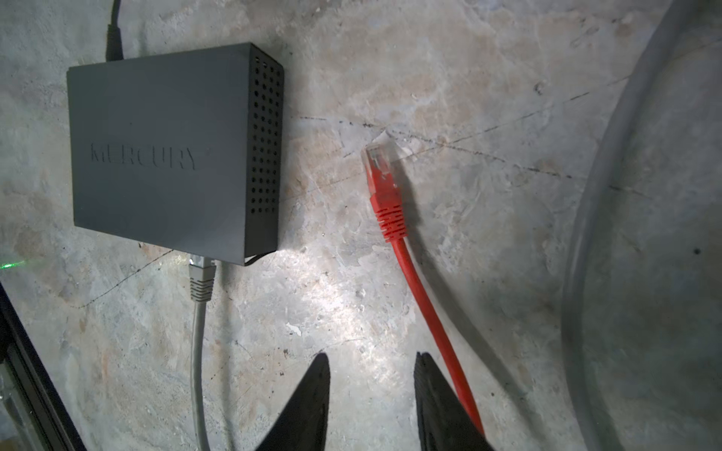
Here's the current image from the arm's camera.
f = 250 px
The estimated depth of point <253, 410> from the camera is 7 inches.
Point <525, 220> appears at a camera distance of 4 inches.
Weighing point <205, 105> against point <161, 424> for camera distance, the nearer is point <205, 105>.
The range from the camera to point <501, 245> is 4 inches.
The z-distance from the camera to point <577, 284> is 4 inches.
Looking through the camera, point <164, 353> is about 8 inches away.
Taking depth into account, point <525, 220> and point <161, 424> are 12 inches apart.
